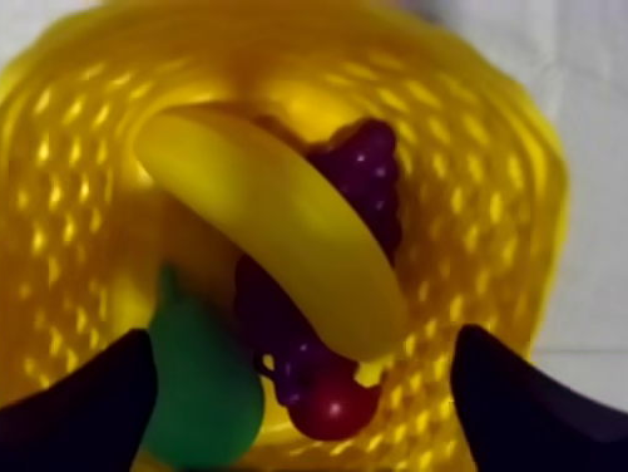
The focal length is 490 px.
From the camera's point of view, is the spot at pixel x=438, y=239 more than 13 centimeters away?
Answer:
Yep
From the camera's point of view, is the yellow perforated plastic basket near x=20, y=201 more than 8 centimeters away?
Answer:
Yep
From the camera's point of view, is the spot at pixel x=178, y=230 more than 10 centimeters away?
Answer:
Yep
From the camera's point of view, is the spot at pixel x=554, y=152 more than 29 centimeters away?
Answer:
Nope
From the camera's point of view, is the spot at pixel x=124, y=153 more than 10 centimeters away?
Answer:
Yep
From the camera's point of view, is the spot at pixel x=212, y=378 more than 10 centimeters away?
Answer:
Yep
